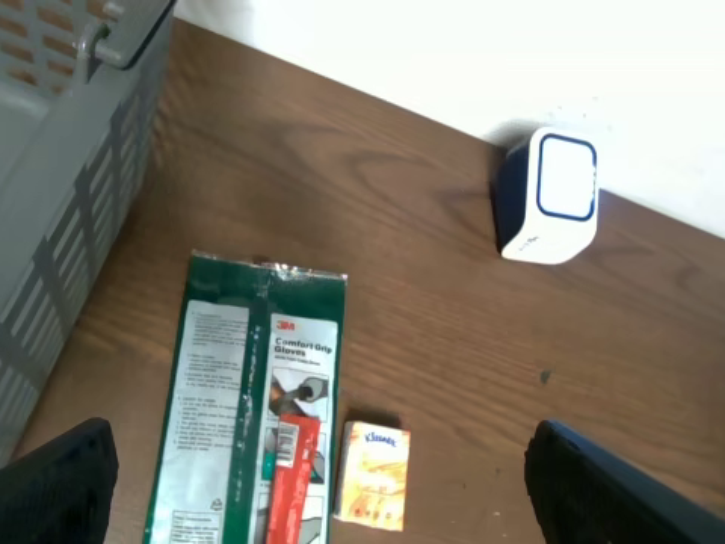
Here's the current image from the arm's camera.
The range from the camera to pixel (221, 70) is 500mm.
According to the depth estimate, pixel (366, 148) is 532mm from the camera.
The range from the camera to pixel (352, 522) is 367mm.
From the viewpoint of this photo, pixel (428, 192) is 542mm away.
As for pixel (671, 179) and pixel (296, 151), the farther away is pixel (671, 179).
